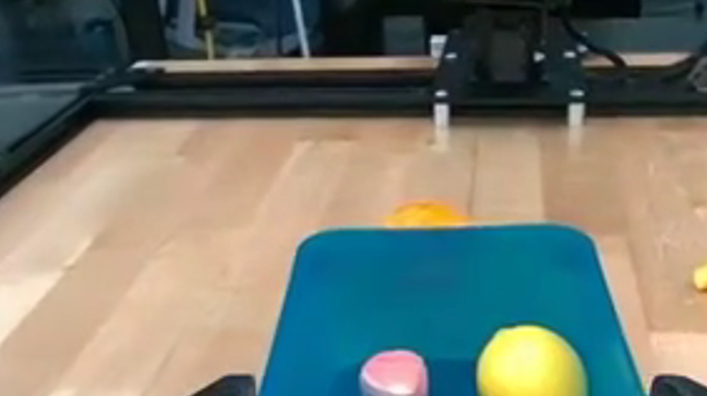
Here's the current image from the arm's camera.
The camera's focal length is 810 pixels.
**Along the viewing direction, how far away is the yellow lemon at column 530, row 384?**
It's 30.5 centimeters away.

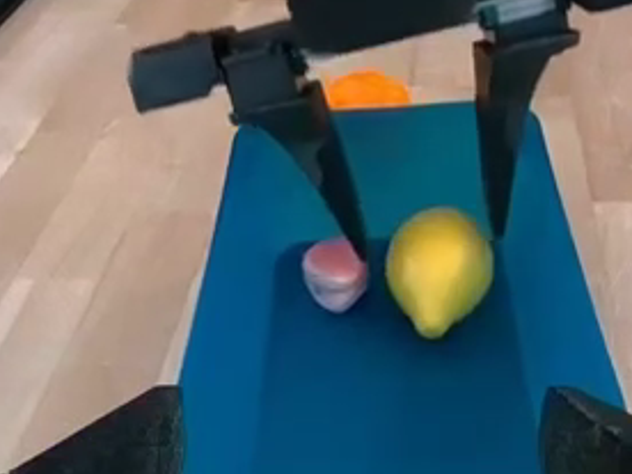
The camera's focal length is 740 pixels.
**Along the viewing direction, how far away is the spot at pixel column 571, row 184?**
It's 38.1 centimeters away.

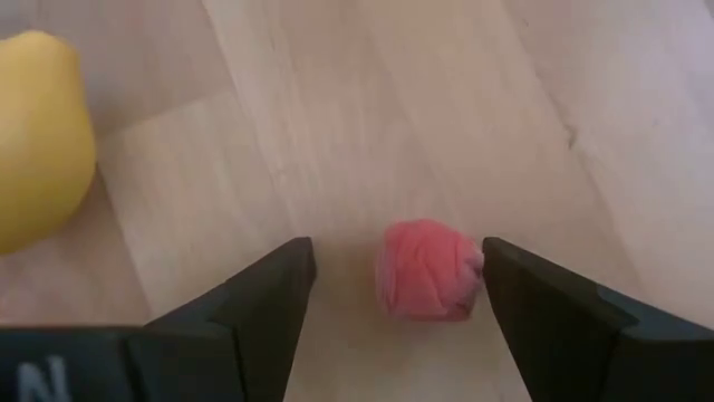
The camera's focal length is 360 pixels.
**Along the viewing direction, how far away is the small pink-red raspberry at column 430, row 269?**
It's 9.7 centimeters away.

